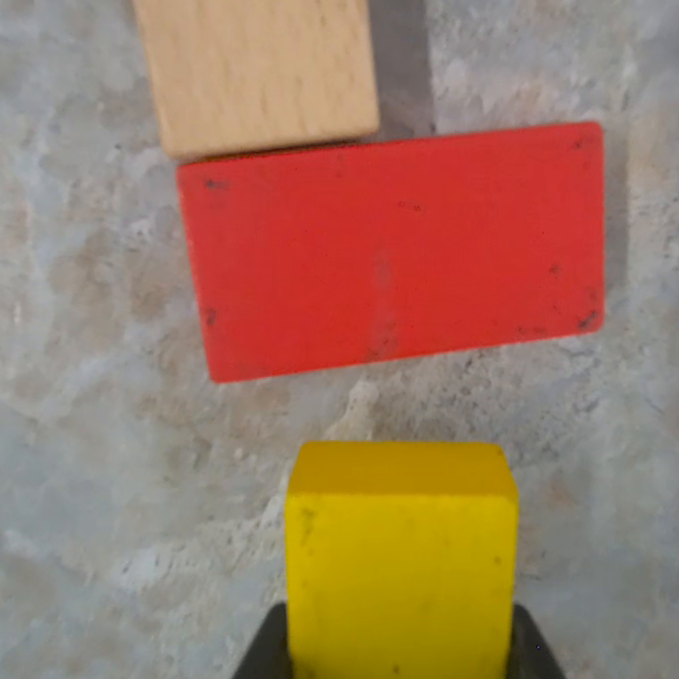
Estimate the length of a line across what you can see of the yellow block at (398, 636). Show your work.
Actual size ≈ 2.9 cm
Edges: (289, 636), (509, 636)
Apparent size = 509 - 289 = 220 px
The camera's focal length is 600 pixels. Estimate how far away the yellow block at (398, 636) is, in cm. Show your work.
Depth = focal length · actual size / apparent size = 600 · 2.9 / 220 = 7.9 cm
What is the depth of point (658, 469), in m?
0.12
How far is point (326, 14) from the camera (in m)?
0.08
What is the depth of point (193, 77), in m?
0.08
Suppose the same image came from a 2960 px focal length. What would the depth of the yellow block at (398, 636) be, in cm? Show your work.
Depth = focal length · actual size / apparent size = 2960 · 2.9 / 220 = 39.0 cm
